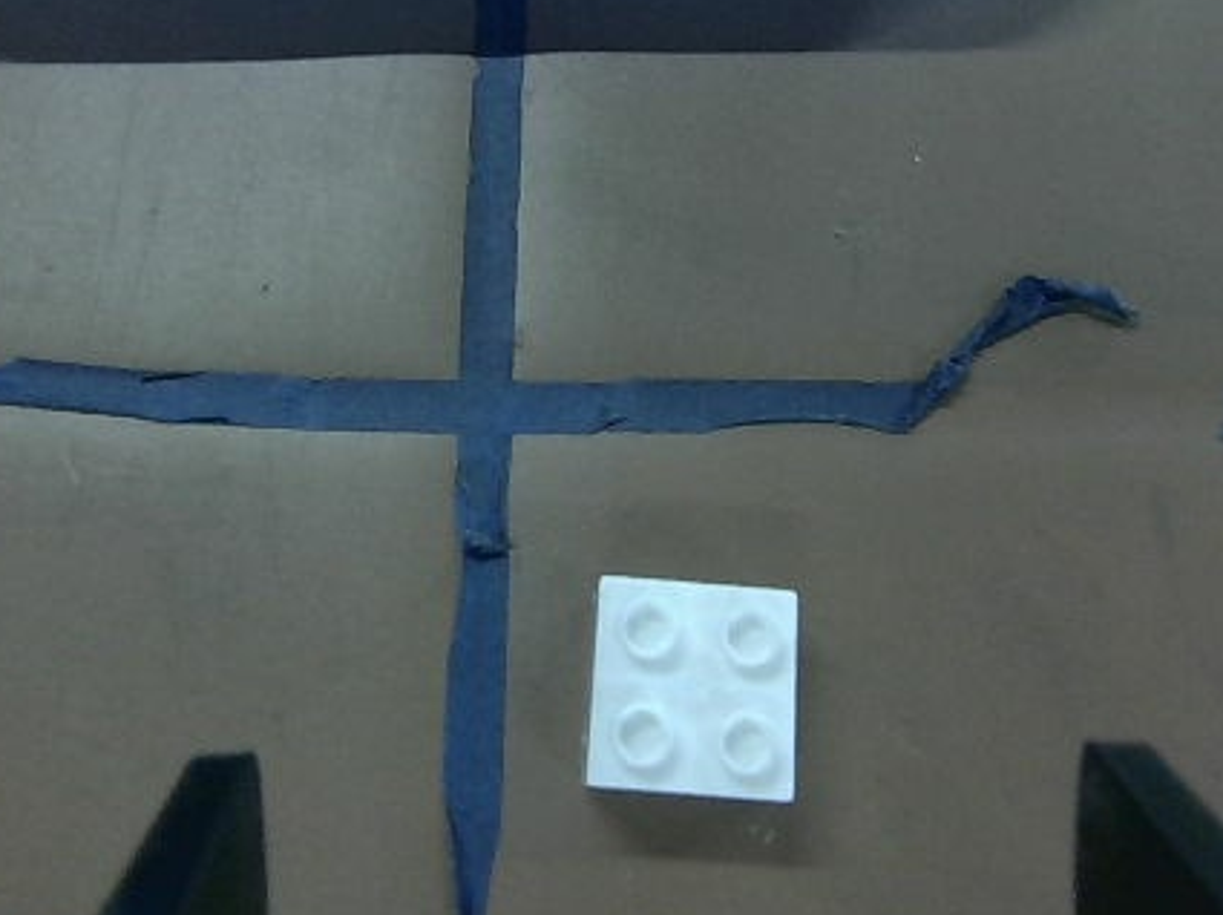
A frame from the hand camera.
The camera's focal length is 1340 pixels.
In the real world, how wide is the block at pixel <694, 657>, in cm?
3.1
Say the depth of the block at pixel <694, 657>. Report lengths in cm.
20.9
